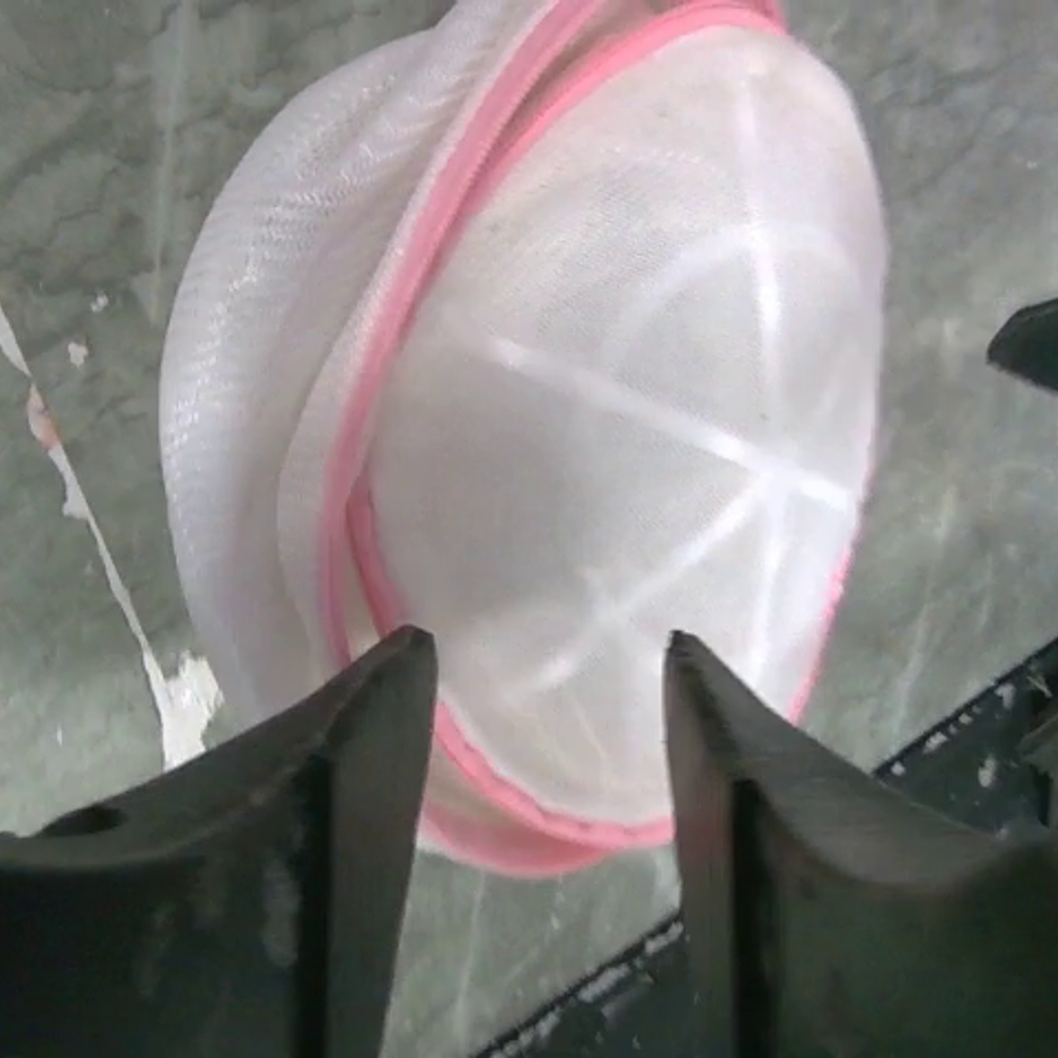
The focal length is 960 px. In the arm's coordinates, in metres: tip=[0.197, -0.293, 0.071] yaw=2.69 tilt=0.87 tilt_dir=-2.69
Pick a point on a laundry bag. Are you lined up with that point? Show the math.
Laundry bag: pixel (521, 373)
Spot straight below the gripper: (485, 613)
Offset right in the picture ≈ 0.006 m
Offset up in the picture ≈ 0.041 m
Picture right, in the arm's axes = (cos(yaw), sin(yaw)) = (cos(2.69), sin(2.69)) = (-0.900, 0.436)
Picture up, in the arm's axes = (-sin(yaw), cos(yaw)) = (-0.436, -0.900)
Move = offset right × picture right + offset up × picture up = 0.006 × (-0.900, 0.436) + 0.041 × (-0.436, -0.900) = (-0.023, -0.034) m
Target = tip + move = (0.197, -0.293) + (-0.023, -0.034) = (0.174, -0.327) m
Length of the move = √((-0.023)² + (-0.034)²) = 0.041 m
Lined up (within 0.02 m)? 0.041 ≥ 0.02, so no
